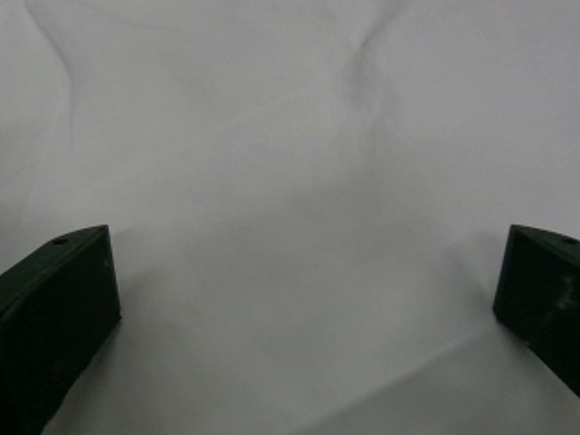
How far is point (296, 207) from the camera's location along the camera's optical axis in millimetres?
108

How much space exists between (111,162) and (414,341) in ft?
0.309

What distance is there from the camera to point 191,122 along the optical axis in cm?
11.8

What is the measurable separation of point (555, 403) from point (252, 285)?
72mm

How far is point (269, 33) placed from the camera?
0.133 metres

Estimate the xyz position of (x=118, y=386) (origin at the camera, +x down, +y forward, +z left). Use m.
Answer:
(0.039, 0.087, 0.039)

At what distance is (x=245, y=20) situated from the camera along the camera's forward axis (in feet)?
0.441

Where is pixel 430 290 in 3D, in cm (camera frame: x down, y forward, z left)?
(1.8, 10.0, -3.5)

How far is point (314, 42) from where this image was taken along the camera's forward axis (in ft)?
0.432

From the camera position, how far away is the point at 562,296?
7.0cm

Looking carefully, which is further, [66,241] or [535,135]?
[535,135]

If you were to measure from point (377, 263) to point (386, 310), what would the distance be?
0.040 ft

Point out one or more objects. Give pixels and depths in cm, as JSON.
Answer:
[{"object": "shirt", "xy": [289, 164], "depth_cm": 11.4}]

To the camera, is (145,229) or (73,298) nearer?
(73,298)

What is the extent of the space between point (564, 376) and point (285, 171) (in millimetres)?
76

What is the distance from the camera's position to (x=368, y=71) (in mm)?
128

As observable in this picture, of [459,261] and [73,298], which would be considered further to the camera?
[459,261]

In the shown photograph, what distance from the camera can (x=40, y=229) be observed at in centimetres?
10.1
